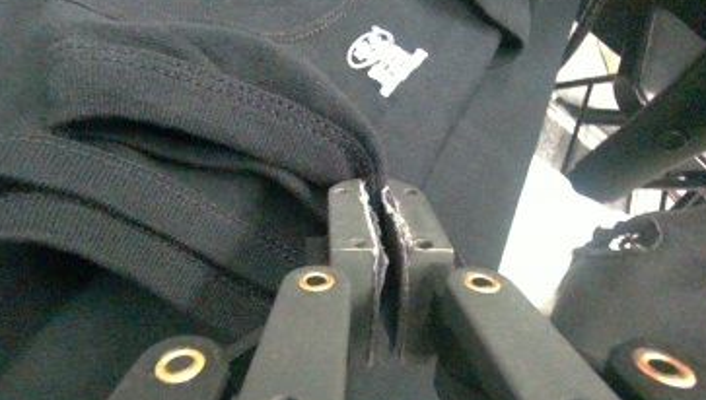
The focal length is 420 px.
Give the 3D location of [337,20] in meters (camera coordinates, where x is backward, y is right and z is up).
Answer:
(-0.162, -0.006, 0.070)

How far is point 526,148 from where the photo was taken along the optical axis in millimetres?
194

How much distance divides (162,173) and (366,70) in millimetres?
94

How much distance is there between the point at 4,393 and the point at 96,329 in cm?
2.1

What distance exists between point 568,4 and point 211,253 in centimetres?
26.8

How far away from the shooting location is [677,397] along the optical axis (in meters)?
0.050

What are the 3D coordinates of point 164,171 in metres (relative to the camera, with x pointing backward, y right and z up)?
(-0.097, -0.045, 0.007)

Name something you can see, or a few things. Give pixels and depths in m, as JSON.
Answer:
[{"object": "logo", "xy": [388, 55], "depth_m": 0.166}]

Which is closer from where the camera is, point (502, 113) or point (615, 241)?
point (502, 113)

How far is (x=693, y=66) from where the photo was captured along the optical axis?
37.1cm

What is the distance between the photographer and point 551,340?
0.188 feet

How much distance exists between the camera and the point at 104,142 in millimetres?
91

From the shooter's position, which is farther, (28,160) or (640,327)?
(640,327)

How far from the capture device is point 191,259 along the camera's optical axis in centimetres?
9.0

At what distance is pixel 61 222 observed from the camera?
8.0 centimetres

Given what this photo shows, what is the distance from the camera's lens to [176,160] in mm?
97

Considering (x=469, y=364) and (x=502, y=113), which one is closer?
(x=469, y=364)
